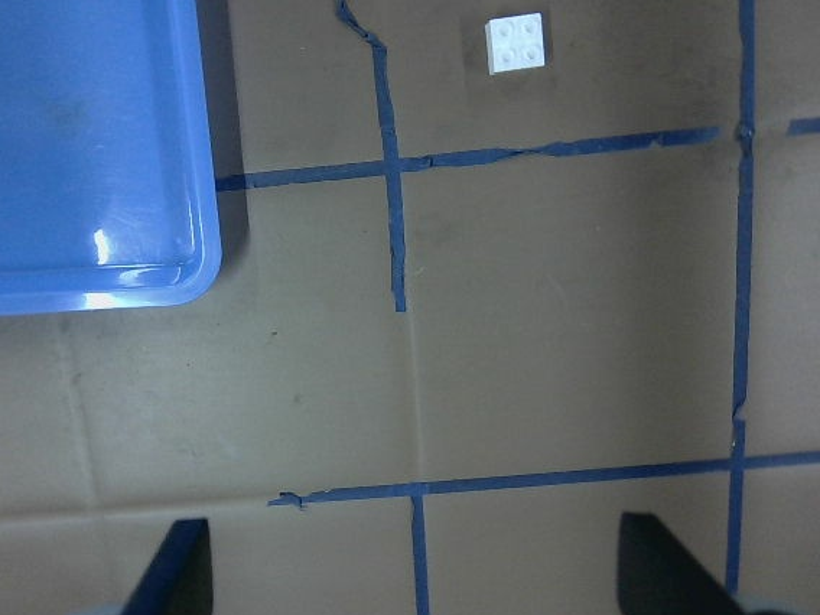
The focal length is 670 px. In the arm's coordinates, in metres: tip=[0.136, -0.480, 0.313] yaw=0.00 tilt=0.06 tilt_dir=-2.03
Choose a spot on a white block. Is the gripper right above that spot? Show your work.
White block: at (513, 36)
Going straight down, the gripper lands at: (391, 304)
Error right in the image ≈ 0.079 m
Error up in the image ≈ 0.174 m
Image right, in the arm's axes = (cos(yaw), sin(yaw)) = (cos(0.00), sin(0.00)) = (1.000, 0.000)
Image up, in the arm's axes = (-sin(yaw), cos(yaw)) = (0.000, 1.000)
Move = error right × image right + error up × image up = 0.079 × (1.000, 0.000) + 0.174 × (0.000, 1.000) = (0.079, 0.174) m
New position = tip + move = (0.136, -0.480) + (0.079, 0.174) = (0.215, -0.306) m
Distance to move = √(0.079² + 0.174²) = 0.191 m
Lined up (within 0.02 m)? 0.191 ≥ 0.02, so no
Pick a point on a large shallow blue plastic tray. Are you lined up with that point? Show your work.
Large shallow blue plastic tray: at (55, 169)
Going straight down, the gripper lands at: (391, 304)
Error right in the image ≈ -0.229 m
Error up in the image ≈ 0.098 m
Image right, in the arm's axes = (cos(yaw), sin(yaw)) = (cos(0.00), sin(0.00)) = (1.000, 0.000)
Image up, in the arm's axes = (-sin(yaw), cos(yaw)) = (0.000, 1.000)
Move = error right × image right + error up × image up = -0.229 × (1.000, 0.000) + 0.098 × (0.000, 1.000) = (-0.229, 0.098) m
New position = tip + move = (0.136, -0.480) + (-0.229, 0.098) = (-0.093, -0.382) m
Distance to move = √((-0.229)² + 0.098²) = 0.249 m
Lined up (within 0.02 m)? 0.249 ≥ 0.02, so no
